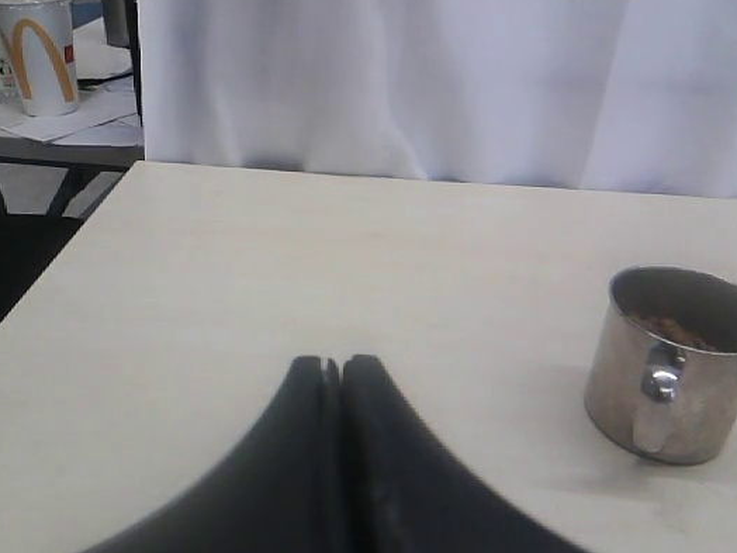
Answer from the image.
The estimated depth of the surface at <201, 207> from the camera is 61.8 centimeters.
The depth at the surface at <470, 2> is 60.2 centimeters.
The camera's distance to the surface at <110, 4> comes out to 112.6 centimeters.
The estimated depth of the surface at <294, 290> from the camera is 50.9 centimeters.
